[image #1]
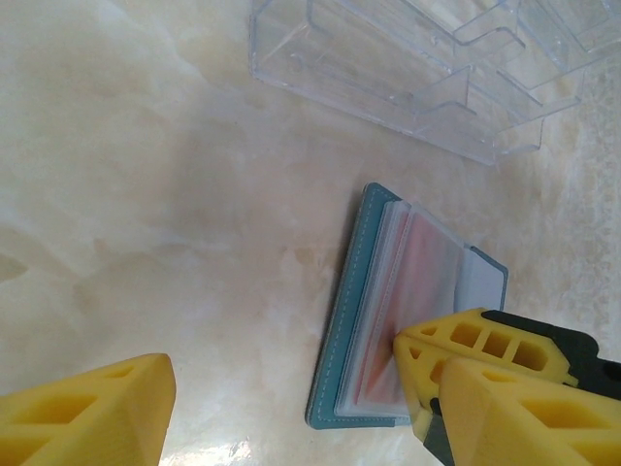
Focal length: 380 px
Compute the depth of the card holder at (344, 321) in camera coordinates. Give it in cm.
It's about 15.6 centimetres away.
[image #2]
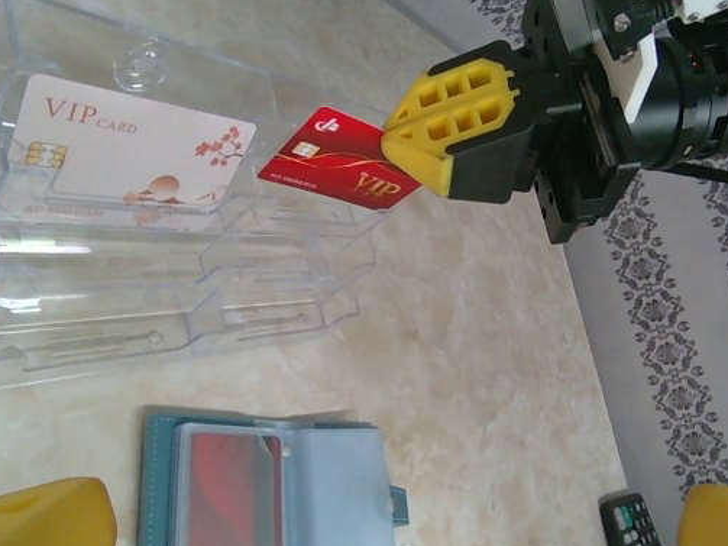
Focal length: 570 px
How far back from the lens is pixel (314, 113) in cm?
Depth: 24.6 centimetres.
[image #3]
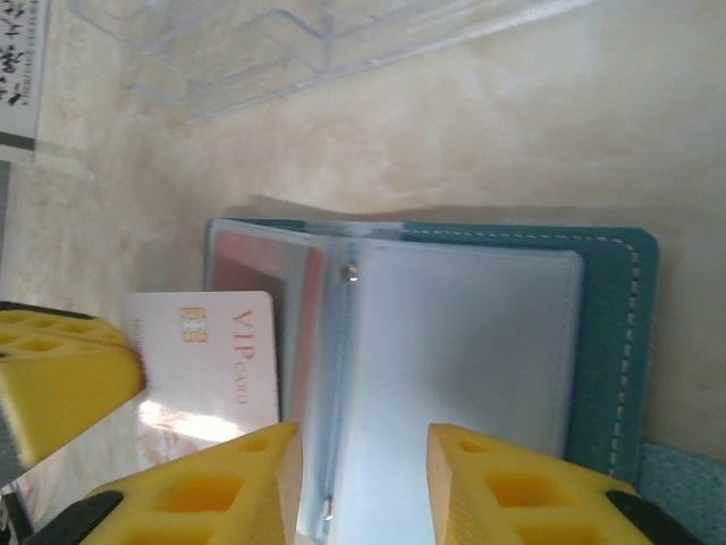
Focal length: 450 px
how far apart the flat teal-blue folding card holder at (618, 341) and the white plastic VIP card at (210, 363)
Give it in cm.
Just about 11.7 centimetres.
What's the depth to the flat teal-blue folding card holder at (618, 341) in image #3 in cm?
Depth: 8.7 centimetres.
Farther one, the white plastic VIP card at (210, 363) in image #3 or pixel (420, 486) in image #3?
Probably the white plastic VIP card at (210, 363) in image #3.
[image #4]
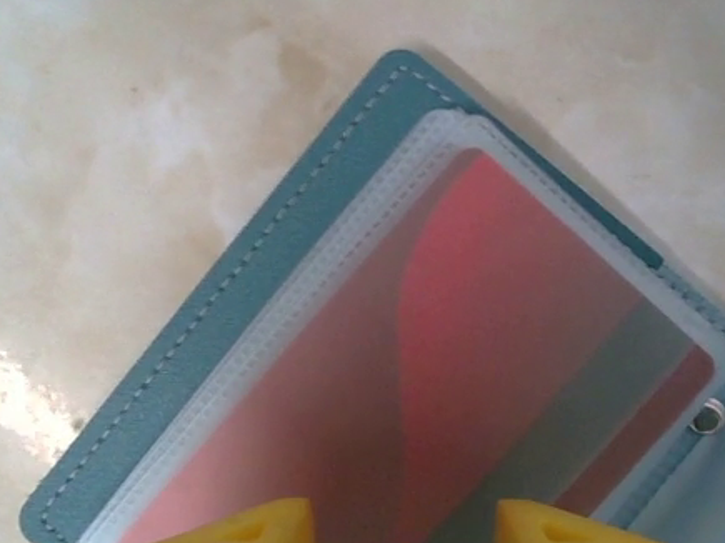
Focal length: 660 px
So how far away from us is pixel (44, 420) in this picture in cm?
Close to 11.8 centimetres.
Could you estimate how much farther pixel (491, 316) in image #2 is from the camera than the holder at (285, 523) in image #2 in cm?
That's about 25.8 centimetres.
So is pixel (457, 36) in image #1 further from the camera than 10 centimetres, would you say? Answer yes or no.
Yes
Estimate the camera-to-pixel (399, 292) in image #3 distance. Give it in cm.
Roughly 11.8 centimetres.
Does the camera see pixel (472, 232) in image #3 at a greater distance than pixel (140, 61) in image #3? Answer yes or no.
No
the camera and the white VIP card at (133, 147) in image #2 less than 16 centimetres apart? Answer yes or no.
No
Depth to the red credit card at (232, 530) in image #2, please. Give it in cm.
Roughly 25.9 centimetres from the viewpoint.
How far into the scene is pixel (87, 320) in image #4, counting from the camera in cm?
The camera is 11.8 centimetres from pixel (87, 320) in image #4.
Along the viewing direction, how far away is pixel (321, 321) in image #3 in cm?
Pixel (321, 321) in image #3 sits about 13.3 centimetres away.
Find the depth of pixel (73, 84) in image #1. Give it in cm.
Around 9.9 centimetres.
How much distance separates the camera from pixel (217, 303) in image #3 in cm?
14.2 centimetres, roughly.
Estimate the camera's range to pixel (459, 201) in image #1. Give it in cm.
I'd estimate 23.4 centimetres.
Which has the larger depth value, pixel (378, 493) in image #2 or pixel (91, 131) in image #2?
Pixel (378, 493) in image #2 is the farther one.
